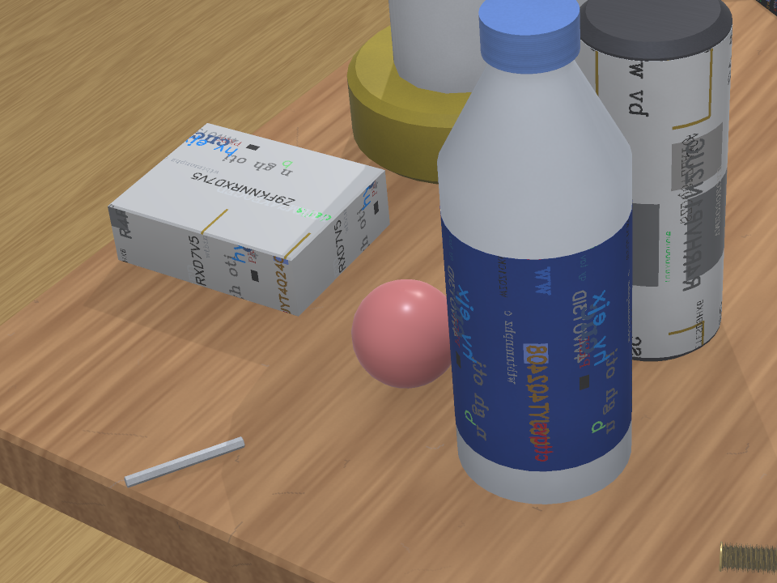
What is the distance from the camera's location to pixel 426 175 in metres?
0.79

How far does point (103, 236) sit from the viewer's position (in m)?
2.14

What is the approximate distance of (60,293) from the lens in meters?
0.75

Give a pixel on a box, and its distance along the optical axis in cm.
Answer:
(251, 217), 73.3 cm

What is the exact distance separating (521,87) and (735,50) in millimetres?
337

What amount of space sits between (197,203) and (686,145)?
212 millimetres

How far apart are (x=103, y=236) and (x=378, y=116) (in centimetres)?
139.0

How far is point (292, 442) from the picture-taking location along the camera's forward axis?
2.187ft

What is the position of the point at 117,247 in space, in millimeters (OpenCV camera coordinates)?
(-111, -18, 761)

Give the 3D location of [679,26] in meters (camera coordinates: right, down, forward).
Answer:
(0.096, -0.087, 0.615)

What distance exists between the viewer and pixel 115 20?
2.56 metres

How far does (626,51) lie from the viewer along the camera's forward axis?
0.61 metres

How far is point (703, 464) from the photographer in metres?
0.64

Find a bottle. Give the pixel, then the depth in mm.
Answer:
[538, 264], 571 mm

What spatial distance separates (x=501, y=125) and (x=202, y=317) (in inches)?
8.31

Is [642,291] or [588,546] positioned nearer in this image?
[588,546]

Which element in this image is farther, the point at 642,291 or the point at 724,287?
the point at 724,287

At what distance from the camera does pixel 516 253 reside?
0.57m

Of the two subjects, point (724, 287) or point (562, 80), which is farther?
point (724, 287)
